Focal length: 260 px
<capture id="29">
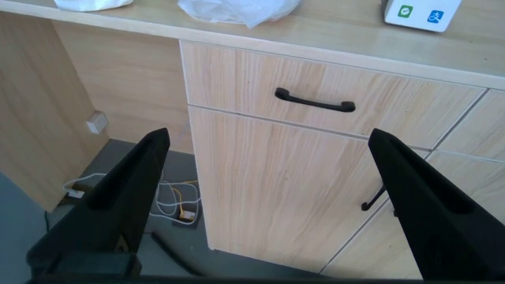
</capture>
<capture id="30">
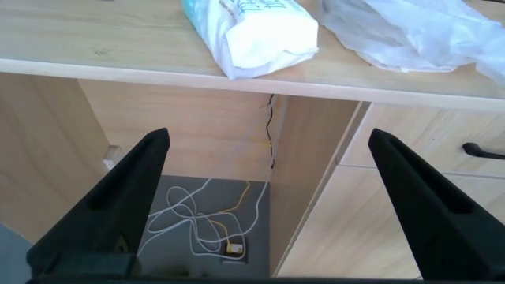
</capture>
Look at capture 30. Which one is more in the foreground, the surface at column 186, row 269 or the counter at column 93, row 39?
the counter at column 93, row 39
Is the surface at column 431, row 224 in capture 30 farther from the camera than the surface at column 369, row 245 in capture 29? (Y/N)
N
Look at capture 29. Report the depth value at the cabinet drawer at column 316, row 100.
about 40.3cm
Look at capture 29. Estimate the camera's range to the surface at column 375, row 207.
about 57.8cm
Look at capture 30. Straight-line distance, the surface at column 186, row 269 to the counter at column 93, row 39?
about 90.7cm
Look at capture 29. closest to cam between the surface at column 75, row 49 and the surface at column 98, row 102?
the surface at column 75, row 49
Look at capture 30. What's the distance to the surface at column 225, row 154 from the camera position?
about 108.7cm
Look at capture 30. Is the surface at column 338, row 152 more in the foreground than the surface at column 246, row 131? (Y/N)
Y
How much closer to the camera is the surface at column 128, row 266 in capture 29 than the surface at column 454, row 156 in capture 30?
30.4cm
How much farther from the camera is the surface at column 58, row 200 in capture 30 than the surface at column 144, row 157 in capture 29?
70.0cm
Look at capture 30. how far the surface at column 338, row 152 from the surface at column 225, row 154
about 73.9cm
